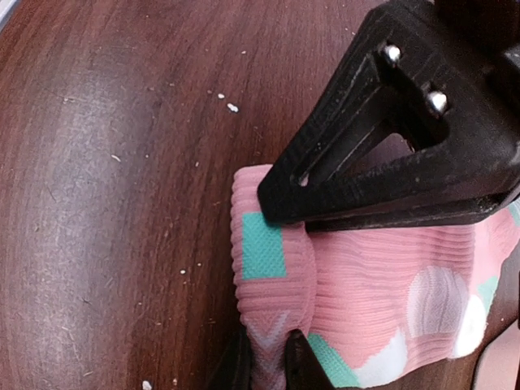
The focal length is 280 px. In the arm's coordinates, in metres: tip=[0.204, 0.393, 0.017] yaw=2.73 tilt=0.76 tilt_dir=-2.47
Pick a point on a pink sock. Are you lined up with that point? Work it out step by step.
Pink sock: at (387, 302)
Spot straight below the gripper: (268, 340)
Offset right in the picture ~ 0.061 m
Offset up in the picture ~ 0.007 m
Picture right, in the arm's axes = (cos(yaw), sin(yaw)) = (cos(2.73), sin(2.73)) = (-0.916, 0.400)
Picture up, in the arm's axes = (-sin(yaw), cos(yaw)) = (-0.400, -0.916)
Move = offset right * picture right + offset up * picture up = 0.061 * (-0.916, 0.400) + 0.007 * (-0.400, -0.916) = (-0.059, 0.018) m
New position = tip + move = (0.204, 0.393) + (-0.059, 0.018) = (0.145, 0.411) m
Length of the move = sqrt((-0.059)**2 + 0.018**2) = 0.062 m
Lined up (within 0.02 m)? 0.062 >= 0.02, so no
